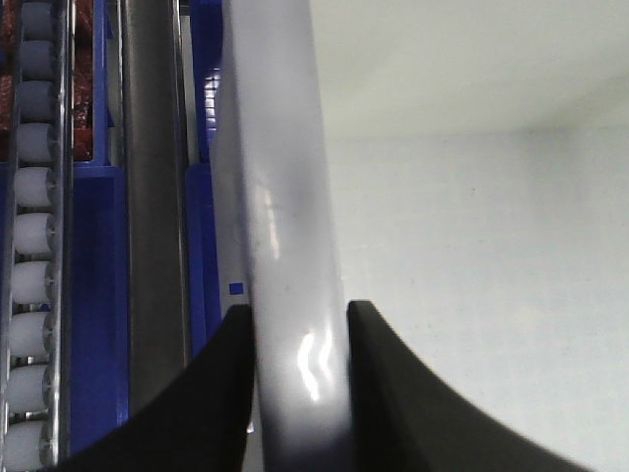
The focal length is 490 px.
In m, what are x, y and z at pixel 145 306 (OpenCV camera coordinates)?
(-0.116, 0.049, 0.339)

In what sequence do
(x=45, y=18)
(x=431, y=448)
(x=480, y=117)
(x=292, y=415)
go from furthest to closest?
(x=45, y=18) > (x=480, y=117) > (x=292, y=415) > (x=431, y=448)

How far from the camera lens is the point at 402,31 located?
21.3 cm

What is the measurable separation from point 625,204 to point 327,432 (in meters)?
0.337

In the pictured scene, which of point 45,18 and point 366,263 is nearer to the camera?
point 366,263

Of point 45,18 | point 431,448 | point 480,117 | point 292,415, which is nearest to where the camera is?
point 431,448

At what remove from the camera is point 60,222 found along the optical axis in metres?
0.330

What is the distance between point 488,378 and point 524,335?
0.037 meters

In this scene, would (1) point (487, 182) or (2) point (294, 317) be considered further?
(1) point (487, 182)

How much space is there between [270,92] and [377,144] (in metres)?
0.228

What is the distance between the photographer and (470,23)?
8.30 inches

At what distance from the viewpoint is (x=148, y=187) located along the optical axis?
0.358m

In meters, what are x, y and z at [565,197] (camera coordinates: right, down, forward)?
(0.173, -0.027, 0.344)

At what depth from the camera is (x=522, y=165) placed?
13.46 inches

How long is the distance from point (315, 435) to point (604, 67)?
0.881 feet

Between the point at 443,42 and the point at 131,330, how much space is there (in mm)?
266

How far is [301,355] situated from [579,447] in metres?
0.292

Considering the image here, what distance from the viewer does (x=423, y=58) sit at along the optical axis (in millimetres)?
241

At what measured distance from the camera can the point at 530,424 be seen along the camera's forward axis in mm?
314

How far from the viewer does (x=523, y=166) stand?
1.122 feet

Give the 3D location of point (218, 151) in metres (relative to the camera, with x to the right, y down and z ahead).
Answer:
(-0.037, -0.032, 0.186)

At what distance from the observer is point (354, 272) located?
0.311 meters

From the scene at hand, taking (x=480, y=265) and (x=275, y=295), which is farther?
(x=480, y=265)
